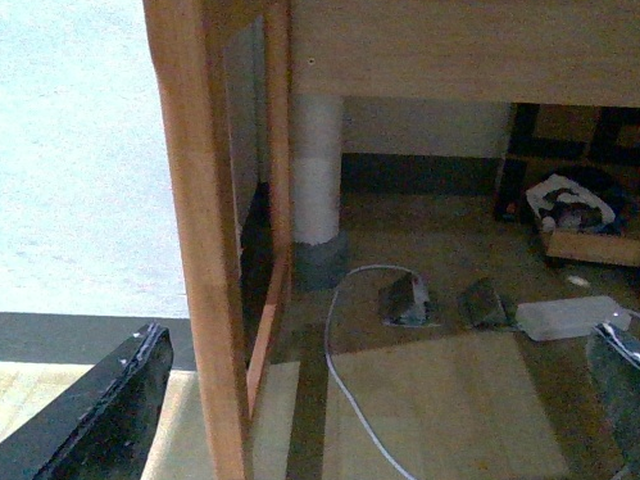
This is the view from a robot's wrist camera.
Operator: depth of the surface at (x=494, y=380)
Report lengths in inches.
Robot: 32.0
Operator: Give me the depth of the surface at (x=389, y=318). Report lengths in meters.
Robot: 0.911
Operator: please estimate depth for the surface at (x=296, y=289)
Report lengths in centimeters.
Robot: 97.5
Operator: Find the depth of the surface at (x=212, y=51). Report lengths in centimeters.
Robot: 30.9
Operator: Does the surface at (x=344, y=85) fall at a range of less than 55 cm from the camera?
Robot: nope
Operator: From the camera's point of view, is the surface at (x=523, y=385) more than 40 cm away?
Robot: yep
